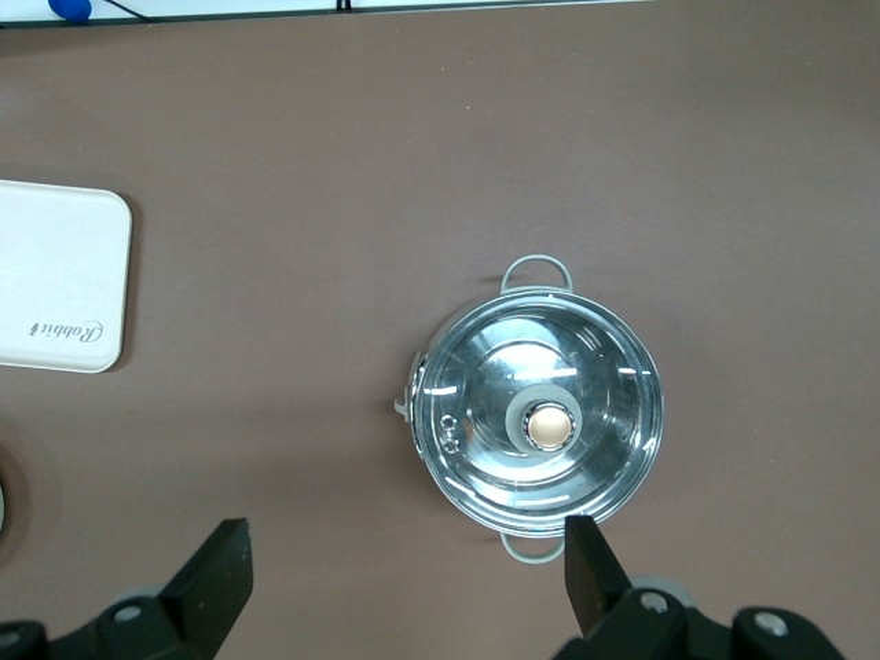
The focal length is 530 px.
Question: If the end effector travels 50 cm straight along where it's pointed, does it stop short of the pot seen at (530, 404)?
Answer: No.

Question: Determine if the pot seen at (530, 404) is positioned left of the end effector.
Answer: No.

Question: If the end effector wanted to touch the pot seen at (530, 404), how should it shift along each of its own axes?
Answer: 9.0 cm to the right / 4.0 cm down / 30.2 cm forward.

